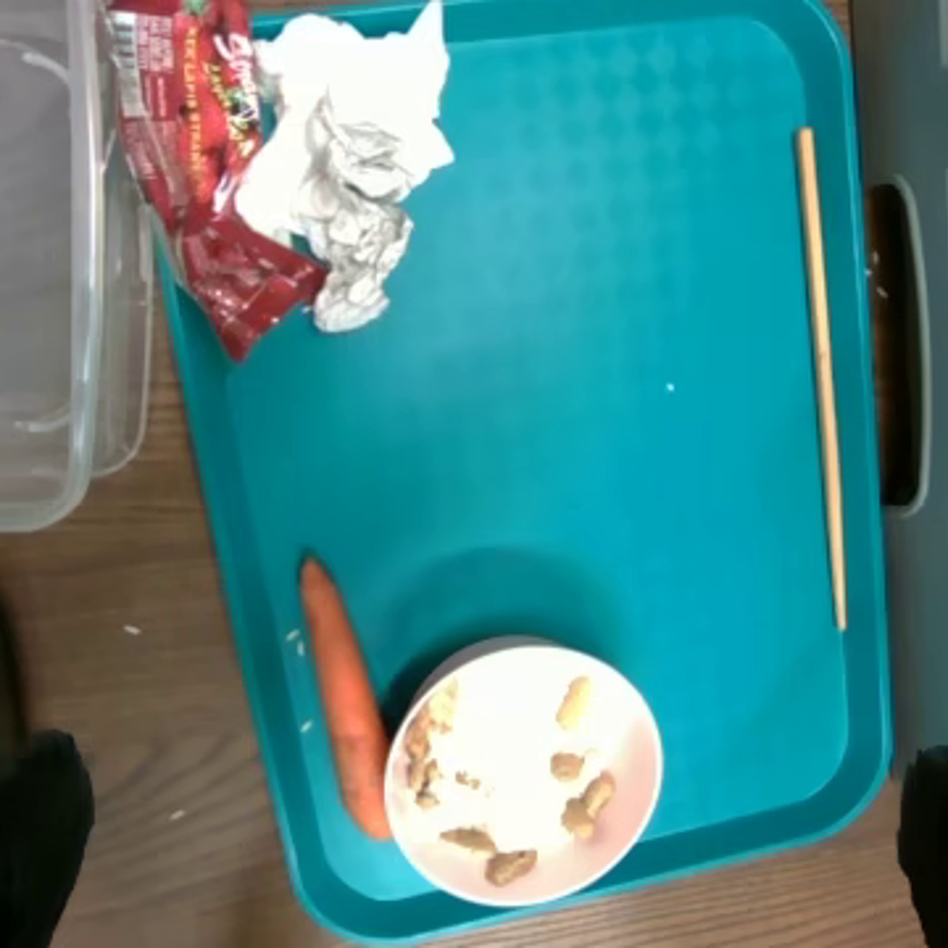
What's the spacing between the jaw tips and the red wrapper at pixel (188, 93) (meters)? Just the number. 0.303
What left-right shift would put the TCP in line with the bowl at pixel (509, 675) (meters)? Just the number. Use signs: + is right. 0.006
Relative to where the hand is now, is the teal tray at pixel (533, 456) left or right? right
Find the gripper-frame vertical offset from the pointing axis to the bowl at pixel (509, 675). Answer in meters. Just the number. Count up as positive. -0.181
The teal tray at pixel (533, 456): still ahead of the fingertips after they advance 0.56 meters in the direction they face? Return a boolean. false
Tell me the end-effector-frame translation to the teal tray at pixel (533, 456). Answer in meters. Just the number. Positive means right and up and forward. (0.016, -0.090, 0.281)
